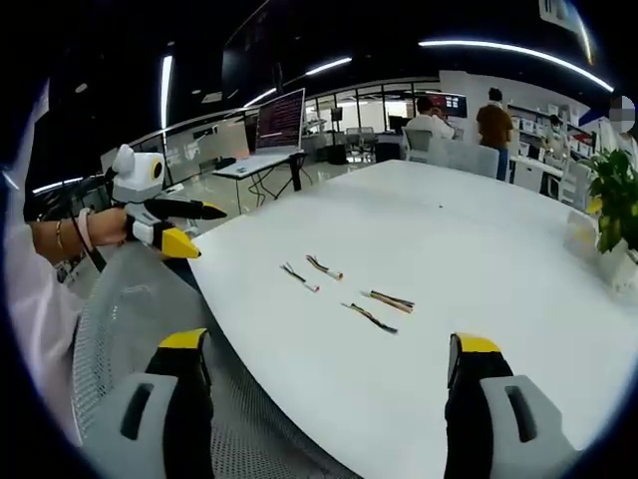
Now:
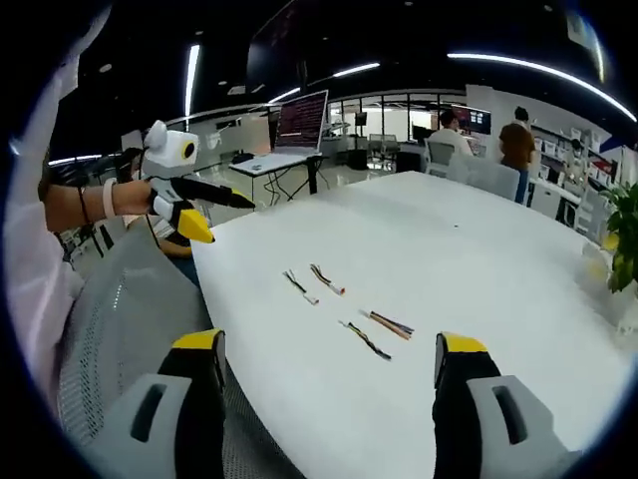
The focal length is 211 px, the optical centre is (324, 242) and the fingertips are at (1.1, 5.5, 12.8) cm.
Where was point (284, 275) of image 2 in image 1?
[282, 268]
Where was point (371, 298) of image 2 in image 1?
[369, 279]
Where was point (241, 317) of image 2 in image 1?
[245, 313]
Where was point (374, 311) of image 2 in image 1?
[373, 290]
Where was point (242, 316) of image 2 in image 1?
[245, 312]
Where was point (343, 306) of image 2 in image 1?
[343, 290]
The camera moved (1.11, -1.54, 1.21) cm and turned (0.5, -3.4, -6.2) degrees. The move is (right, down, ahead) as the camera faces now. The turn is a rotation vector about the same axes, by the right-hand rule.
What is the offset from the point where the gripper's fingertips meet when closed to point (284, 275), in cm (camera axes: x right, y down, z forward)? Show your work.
In image 1: (282, 268)
Lens distortion: small
With the camera's turn undone = (282, 268) rotated by (-0.5, 3.4, 6.2) degrees = (292, 266)
Parallax in y = 266 - 275 = -9 px, too small to triangulate
Depth ≈ 37.4 cm
Right of the camera ≈ -7.2 cm
Down from the camera ≈ 6.0 cm
From the fingertips = (right, down, depth) - fingertips = (-7.2, 6.0, 37.4) - (1.1, 5.5, 12.8) = (-8.3, 0.5, 24.6) cm
Would the fingertips close on that exact spot? no
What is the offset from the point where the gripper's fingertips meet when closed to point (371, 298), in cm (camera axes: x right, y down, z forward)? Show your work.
In image 1: (369, 279)
Lens distortion: too large to triangulate
Depth ≈ 31.1 cm
Right of the camera ≈ 7.2 cm
Down from the camera ≈ 8.6 cm
From the fingertips = (right, down, depth) - fingertips = (7.2, 8.6, 31.1) - (1.1, 5.5, 12.8) = (6.1, 3.1, 18.3) cm
Would the fingertips close on that exact spot? no
